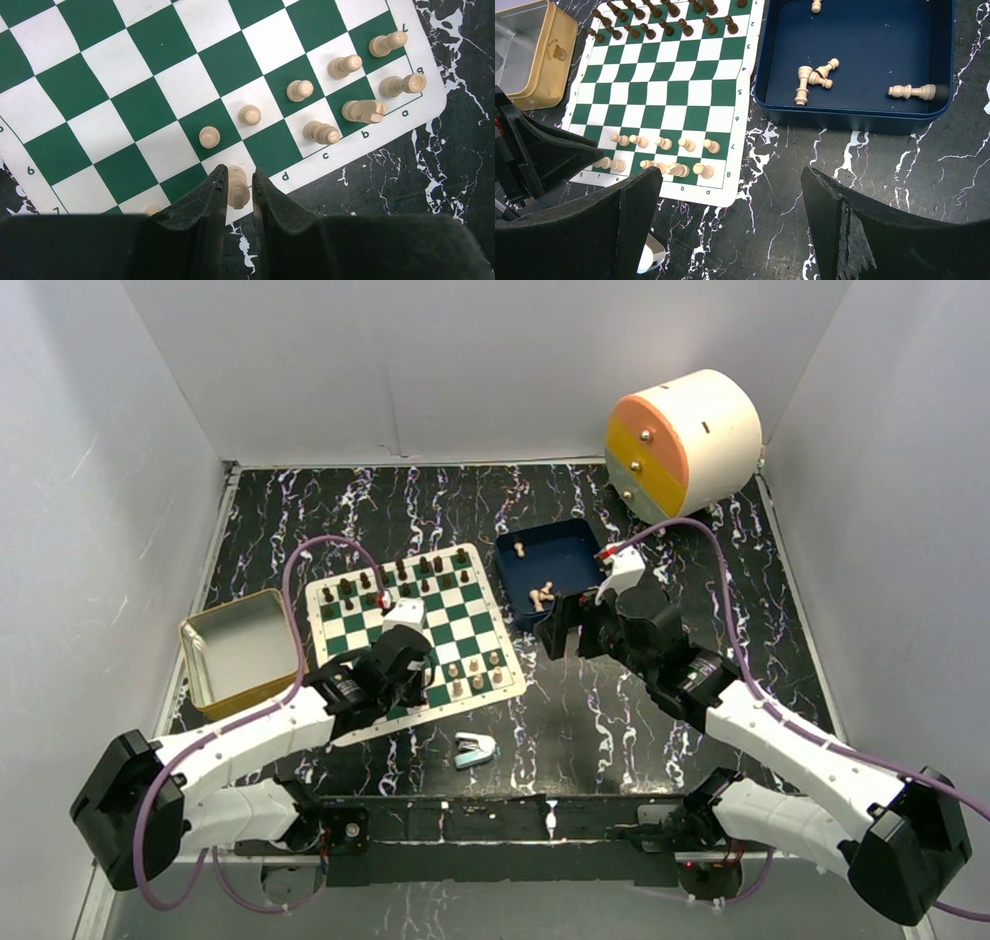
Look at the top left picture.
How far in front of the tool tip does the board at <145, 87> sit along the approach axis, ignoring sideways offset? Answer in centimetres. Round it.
7 centimeters
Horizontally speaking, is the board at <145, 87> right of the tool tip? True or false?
false
